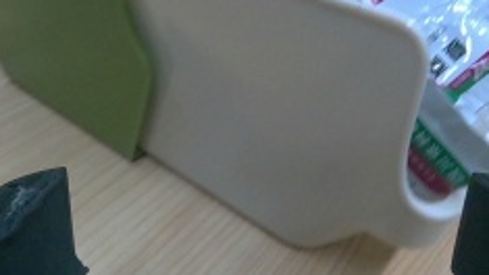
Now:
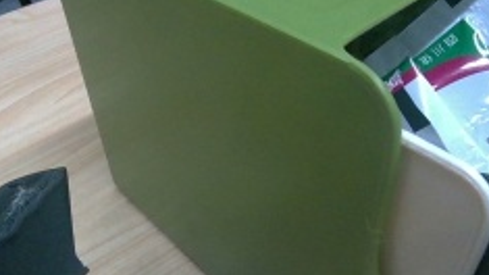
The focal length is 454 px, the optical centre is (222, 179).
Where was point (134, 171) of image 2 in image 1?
[10, 50]
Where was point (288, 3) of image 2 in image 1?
out of view
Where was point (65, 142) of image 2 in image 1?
out of view
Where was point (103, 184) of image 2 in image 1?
out of view
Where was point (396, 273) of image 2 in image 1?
[145, 35]
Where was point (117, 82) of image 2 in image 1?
out of view
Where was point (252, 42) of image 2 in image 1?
out of view
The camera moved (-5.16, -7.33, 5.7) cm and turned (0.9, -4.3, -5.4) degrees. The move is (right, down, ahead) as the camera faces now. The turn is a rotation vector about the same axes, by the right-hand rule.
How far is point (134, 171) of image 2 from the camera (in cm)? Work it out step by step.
In image 1: (10, 50)
Lens distortion: small
With the camera's turn undone = (10, 50) rotated by (-0.9, 4.3, 5.4) degrees = (63, 44)
Parallax in y = 44 - 171 = -127 px
Pixels from centre = 44 - 179 = -135 px
Depth = (focal length · move down - pixels from centre · move ahead) / parallax = (454 · (-7.33) - (-135) · 5.7) / (-127) = (-3327.82 - (-769.5)) / (-127) = -2558.32 / (-127) = 20.1 cm
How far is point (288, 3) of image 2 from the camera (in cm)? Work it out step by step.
In image 1: out of view, so can't triangulate
Estimated depth ≈ 10.0 cm
